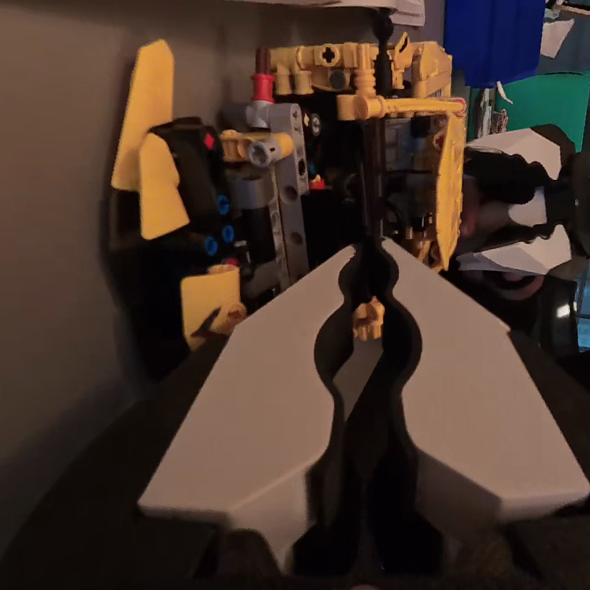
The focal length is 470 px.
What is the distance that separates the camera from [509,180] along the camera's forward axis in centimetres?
28.1

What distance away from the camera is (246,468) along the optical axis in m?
0.072

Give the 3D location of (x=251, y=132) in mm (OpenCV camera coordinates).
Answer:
(-12, -52, 154)

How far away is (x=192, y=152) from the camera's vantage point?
119mm

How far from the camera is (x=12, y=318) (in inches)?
4.26

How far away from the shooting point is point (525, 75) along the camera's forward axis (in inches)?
17.81

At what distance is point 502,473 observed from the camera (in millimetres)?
64

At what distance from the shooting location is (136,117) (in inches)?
4.79

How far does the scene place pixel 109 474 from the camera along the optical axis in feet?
0.244

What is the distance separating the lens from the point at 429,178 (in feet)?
0.614
